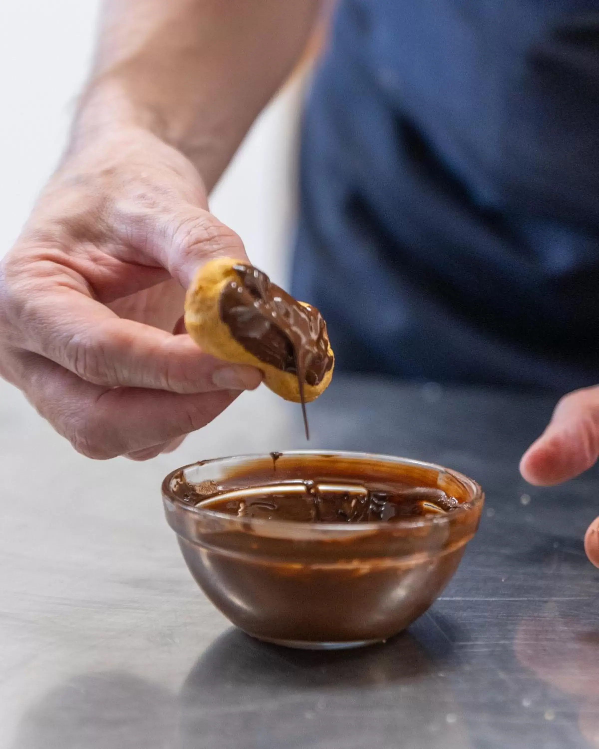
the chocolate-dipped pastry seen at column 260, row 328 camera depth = 44.2 cm
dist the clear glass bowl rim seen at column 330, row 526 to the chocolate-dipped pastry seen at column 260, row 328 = 7.0 cm
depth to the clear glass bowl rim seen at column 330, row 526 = 41.7 cm
